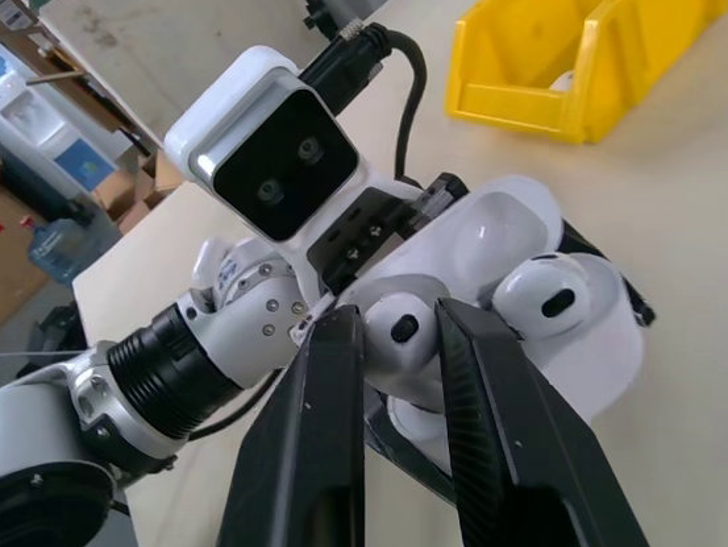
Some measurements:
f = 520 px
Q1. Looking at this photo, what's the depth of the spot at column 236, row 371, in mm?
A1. 253

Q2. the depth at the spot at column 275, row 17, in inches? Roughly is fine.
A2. 34

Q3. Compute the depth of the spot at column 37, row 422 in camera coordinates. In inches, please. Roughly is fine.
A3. 9

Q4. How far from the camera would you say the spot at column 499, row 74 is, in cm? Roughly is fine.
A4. 41

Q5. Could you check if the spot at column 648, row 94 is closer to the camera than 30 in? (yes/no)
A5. Yes

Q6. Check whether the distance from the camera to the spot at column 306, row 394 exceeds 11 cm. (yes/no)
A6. No

